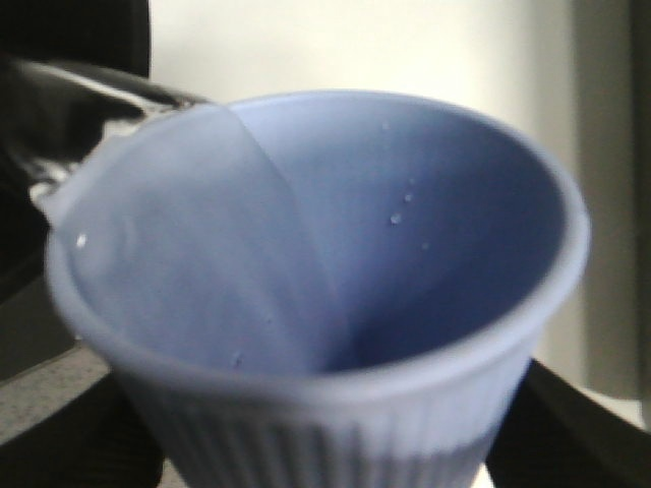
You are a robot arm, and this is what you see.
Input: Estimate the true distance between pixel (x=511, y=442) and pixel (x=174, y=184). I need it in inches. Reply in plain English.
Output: Taking depth into account, pixel (x=511, y=442) and pixel (x=174, y=184) are 3.3 inches apart.
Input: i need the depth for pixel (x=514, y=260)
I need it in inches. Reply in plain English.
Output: Along the camera's viewing axis, pixel (x=514, y=260) is 3.7 inches out.
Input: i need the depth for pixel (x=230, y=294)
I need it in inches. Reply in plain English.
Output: Seen from the camera, pixel (x=230, y=294) lies at a depth of 4.7 inches.
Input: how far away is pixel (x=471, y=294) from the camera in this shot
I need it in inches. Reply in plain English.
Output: Relative to the camera, pixel (x=471, y=294) sits at a depth of 4.5 inches.
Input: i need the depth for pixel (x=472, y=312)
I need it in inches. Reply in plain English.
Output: From where the picture was taken, pixel (x=472, y=312) is about 4.6 inches away.
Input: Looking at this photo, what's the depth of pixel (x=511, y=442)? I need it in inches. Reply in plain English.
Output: The z-distance from the camera to pixel (x=511, y=442) is 3.6 inches.
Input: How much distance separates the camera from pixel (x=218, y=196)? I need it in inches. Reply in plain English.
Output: From where the picture was taken, pixel (x=218, y=196) is about 4.5 inches away.
